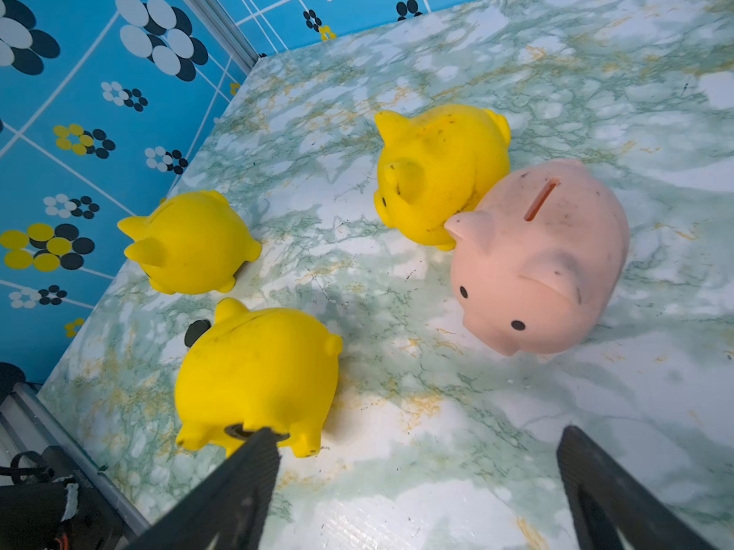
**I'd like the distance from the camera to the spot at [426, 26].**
47.3 centimeters.

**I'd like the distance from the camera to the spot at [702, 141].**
21.4 centimeters.

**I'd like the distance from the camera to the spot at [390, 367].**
26.7 centimeters.

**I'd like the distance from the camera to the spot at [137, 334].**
47.1 centimeters.

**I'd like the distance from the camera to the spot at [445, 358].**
24.7 centimeters.

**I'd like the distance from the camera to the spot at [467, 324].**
18.9 centimeters.

